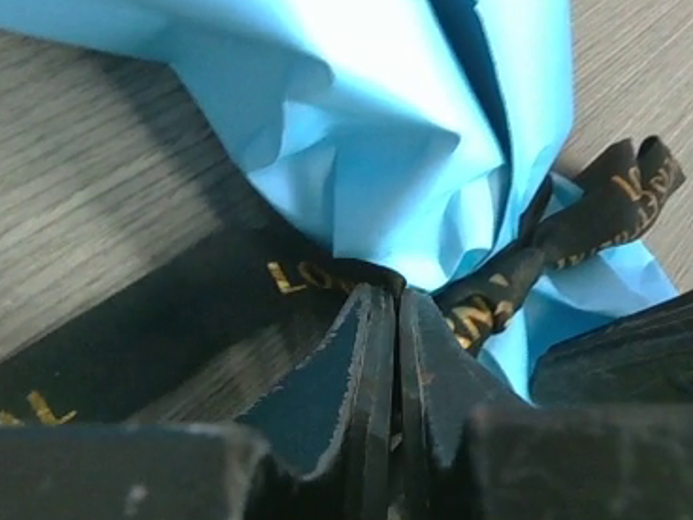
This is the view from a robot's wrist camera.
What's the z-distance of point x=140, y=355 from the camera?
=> 0.174 m.
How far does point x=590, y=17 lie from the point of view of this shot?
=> 0.299 m.
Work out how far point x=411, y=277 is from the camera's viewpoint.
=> 0.152 m.
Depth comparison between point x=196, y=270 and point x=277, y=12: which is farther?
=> Point x=196, y=270.
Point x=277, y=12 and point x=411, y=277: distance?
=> 0.064 m.
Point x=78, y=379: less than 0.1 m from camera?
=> No.
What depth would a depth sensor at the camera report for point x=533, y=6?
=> 0.144 m.
